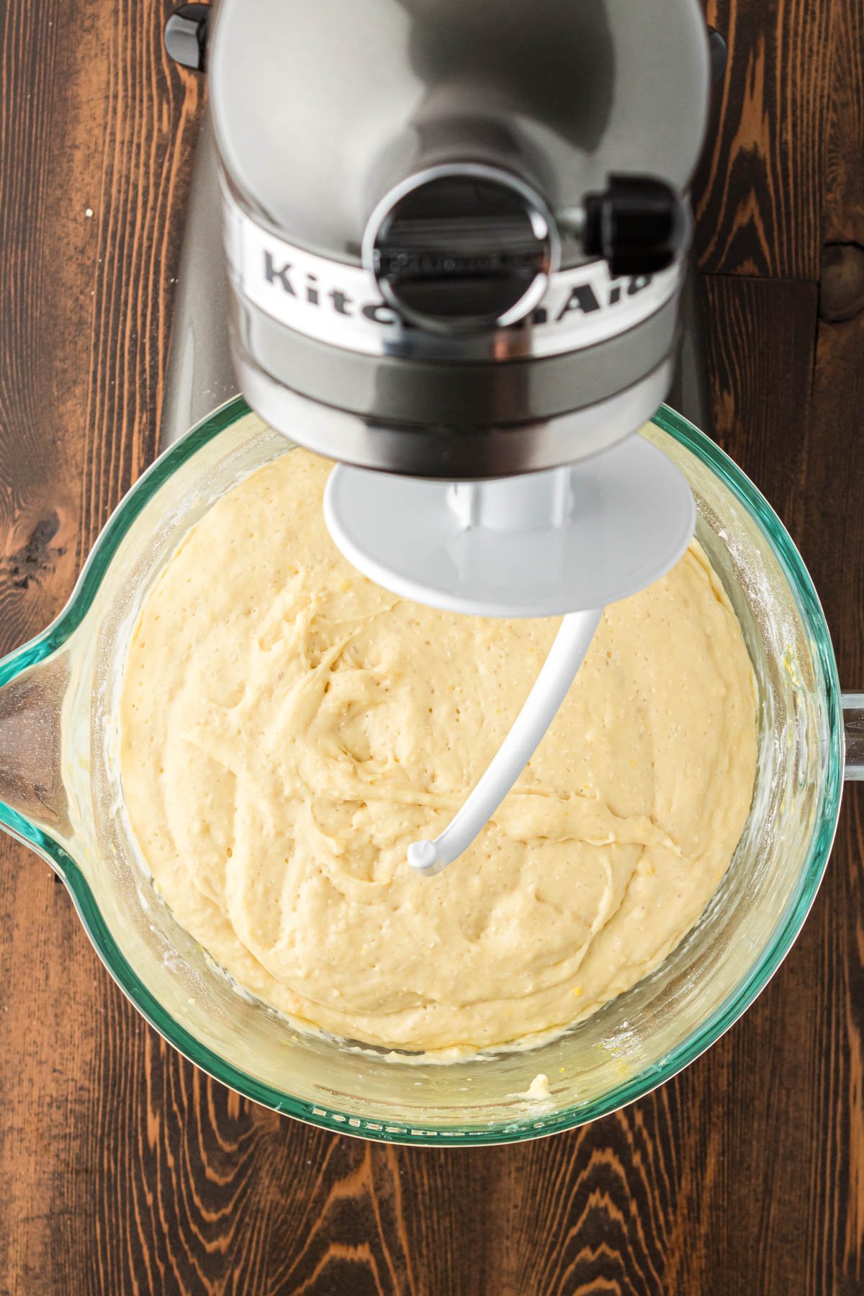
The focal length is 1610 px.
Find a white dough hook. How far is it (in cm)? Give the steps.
Pixel: (518, 572)
Opposite edges: (410, 863), (635, 435)
Size in the image = sqrt((635 - 410)^2 + (863 - 435)^2) = 484 px
True size: about 11.6 cm
Distance from the camera = focal length * true size / size in the image = 1610 * 11.6 / 484 = 38.6 cm
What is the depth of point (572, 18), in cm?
31.5
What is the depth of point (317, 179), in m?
0.318
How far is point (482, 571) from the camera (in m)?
0.378
